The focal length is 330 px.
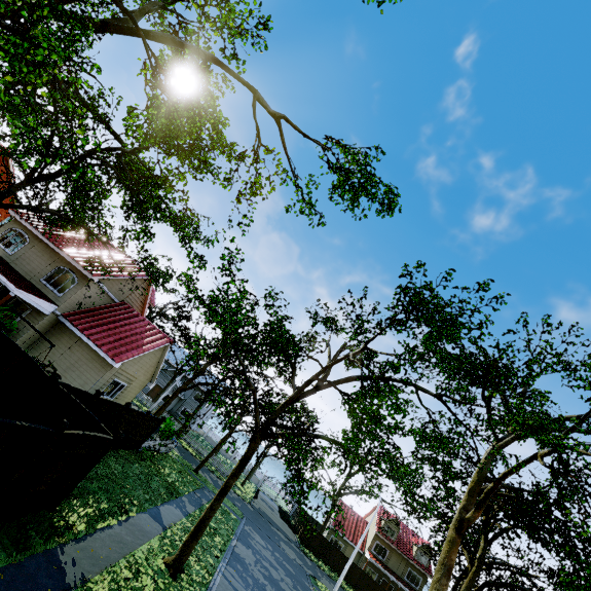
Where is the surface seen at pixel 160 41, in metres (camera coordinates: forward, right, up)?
(17.15, -6.86, 12.98)

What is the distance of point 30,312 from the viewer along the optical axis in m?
20.7

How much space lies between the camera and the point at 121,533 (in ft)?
37.2

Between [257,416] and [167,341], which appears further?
[167,341]

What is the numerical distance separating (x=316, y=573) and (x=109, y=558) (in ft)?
93.2

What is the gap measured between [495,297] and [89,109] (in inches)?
813

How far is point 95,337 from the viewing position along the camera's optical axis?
21046 millimetres

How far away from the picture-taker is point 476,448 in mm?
31679

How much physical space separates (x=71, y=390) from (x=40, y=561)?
18.4 ft

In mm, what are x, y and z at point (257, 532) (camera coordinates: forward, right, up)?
(27153, -3129, -19773)

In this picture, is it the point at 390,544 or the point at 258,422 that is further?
the point at 390,544

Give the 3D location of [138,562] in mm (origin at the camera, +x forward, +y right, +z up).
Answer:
(10503, -5021, -8562)

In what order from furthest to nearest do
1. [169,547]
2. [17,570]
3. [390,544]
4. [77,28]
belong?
[390,544], [169,547], [77,28], [17,570]

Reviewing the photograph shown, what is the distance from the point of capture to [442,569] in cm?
2145

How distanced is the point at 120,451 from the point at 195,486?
29.2 ft

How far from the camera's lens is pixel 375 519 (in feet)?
152

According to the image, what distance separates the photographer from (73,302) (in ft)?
71.6

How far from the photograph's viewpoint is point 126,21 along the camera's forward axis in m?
17.3

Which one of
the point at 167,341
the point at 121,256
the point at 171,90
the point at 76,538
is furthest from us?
the point at 121,256

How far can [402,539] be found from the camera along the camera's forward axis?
4438cm

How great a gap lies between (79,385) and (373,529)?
43.7m

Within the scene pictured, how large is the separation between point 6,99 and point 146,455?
2005 centimetres
